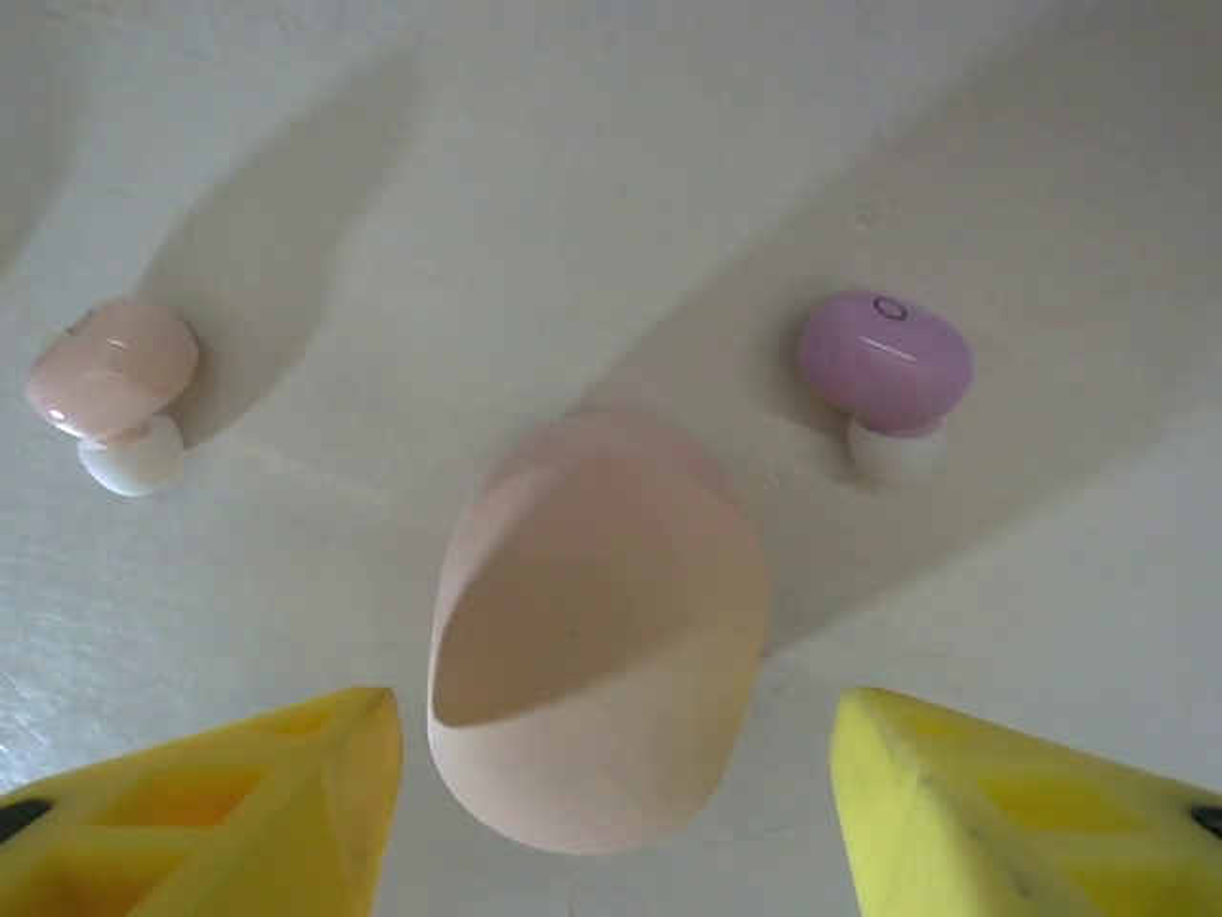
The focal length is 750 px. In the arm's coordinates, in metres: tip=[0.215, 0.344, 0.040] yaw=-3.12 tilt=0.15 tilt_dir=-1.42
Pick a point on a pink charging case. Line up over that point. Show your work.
Pink charging case: at (596, 631)
Going straight down, the gripper lands at: (617, 726)
Gap right in the picture: about -0.003 m
Gap up in the picture: about 0.014 m
Picture right, in the arm's axes = (cos(yaw), sin(yaw)) = (cos(-3.12), sin(-3.12)) = (-1.000, -0.022)
Picture up, in the arm's axes = (-sin(yaw), cos(yaw)) = (0.022, -1.000)
Move = gap right * picture right + gap up * picture up = -0.003 * (-1.000, -0.022) + 0.014 * (0.022, -1.000) = (0.003, -0.014) m
Goal = tip + move = (0.215, 0.344) + (0.003, -0.014) = (0.218, 0.330) m
Length of the move = sqrt(0.003^2 + (-0.014)^2) = 0.014 m
Lined up already (within 0.02 m)? 0.014 < 0.02, so yes
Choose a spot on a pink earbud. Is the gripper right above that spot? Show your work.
Pink earbud: at (109, 373)
Going straight down, the gripper lands at: (617, 726)
Gap right in the picture: about -0.064 m
Gap up in the picture: about 0.042 m
Picture right, in the arm's axes = (cos(yaw), sin(yaw)) = (cos(-3.12), sin(-3.12)) = (-1.000, -0.022)
Picture up, in the arm's axes = (-sin(yaw), cos(yaw)) = (0.022, -1.000)
Move = gap right * picture right + gap up * picture up = -0.064 * (-1.000, -0.022) + 0.042 * (0.022, -1.000) = (0.065, -0.041) m
Goal = tip + move = (0.215, 0.344) + (0.065, -0.041) = (0.280, 0.303) m
Length of the move = sqrt(0.065^2 + (-0.041)^2) = 0.077 m
Lined up (within 0.02 m)? 0.077 >= 0.02, so no
